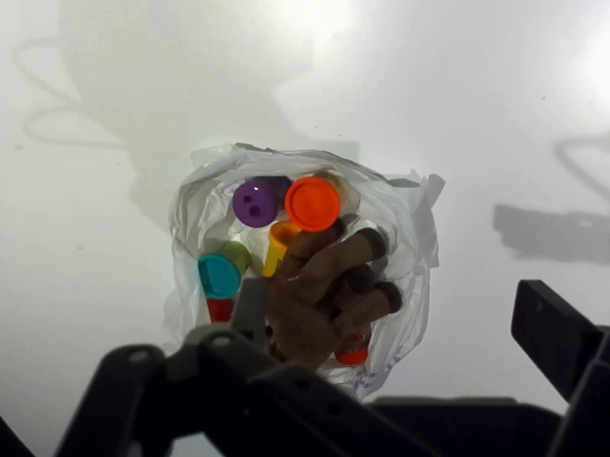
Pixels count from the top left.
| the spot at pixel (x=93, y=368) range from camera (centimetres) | 67.3 |
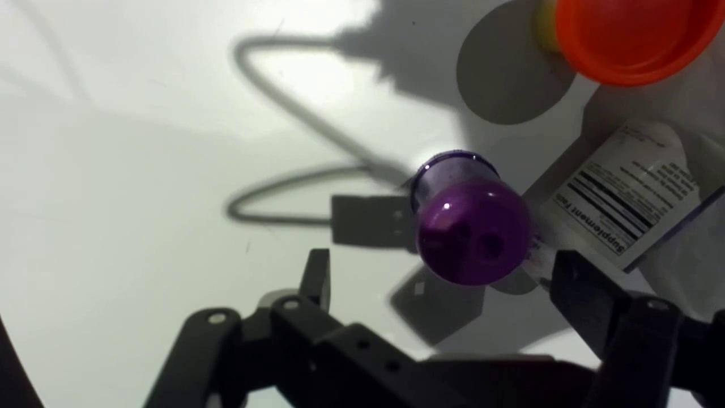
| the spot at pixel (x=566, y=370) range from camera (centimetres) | 9.2 |
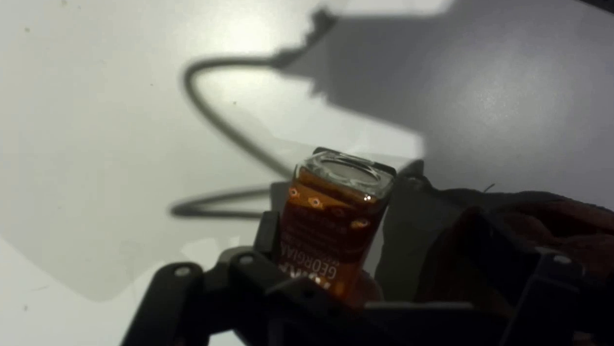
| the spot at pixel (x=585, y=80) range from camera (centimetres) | 18.2 |
